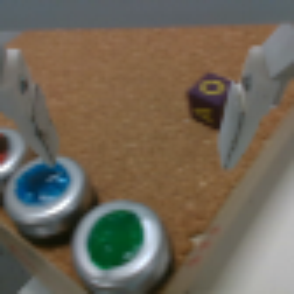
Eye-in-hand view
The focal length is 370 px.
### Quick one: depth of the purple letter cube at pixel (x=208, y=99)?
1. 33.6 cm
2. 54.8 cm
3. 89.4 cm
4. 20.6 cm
1.

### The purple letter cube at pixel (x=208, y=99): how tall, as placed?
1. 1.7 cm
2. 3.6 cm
2.

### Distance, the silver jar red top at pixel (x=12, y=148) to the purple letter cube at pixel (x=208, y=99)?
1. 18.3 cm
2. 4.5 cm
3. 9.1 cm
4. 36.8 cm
1.

